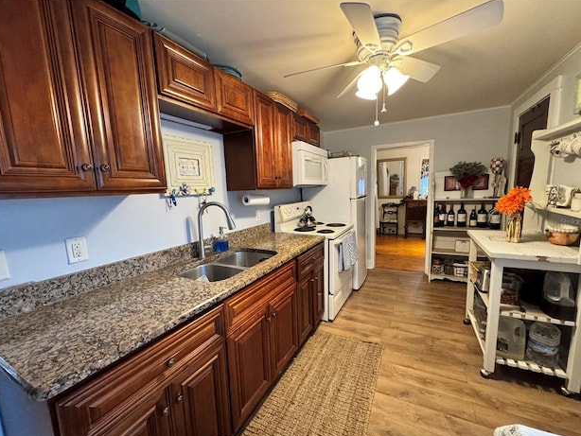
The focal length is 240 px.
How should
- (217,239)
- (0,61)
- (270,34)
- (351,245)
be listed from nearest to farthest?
1. (0,61)
2. (270,34)
3. (217,239)
4. (351,245)

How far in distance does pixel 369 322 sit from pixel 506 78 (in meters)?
2.60

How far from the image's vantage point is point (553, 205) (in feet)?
5.50

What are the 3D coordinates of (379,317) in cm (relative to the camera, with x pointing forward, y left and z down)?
(251, -95, 106)

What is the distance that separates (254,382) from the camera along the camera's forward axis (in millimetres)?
1411

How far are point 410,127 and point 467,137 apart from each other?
0.73 meters

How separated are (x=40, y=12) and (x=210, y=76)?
758 mm

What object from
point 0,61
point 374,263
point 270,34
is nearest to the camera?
point 0,61

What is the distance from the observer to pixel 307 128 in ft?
9.05

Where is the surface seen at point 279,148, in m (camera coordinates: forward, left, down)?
(2.24, 0.10, -0.65)

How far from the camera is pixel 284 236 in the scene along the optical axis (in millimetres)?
2370

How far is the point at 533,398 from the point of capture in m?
1.50

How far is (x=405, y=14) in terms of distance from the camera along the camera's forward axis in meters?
1.30

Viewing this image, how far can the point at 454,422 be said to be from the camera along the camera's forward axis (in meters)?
1.38

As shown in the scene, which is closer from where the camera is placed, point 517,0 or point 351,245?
point 517,0

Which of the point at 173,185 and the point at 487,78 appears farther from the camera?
the point at 487,78

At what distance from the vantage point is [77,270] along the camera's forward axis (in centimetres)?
120

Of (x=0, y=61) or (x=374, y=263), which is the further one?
(x=374, y=263)

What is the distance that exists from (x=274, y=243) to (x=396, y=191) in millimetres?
5310

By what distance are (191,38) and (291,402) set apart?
2383 millimetres

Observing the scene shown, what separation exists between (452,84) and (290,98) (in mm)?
1534

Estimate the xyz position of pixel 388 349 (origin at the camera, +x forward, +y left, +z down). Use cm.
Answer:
(202, -84, 112)

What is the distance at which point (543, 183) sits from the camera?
1884 millimetres
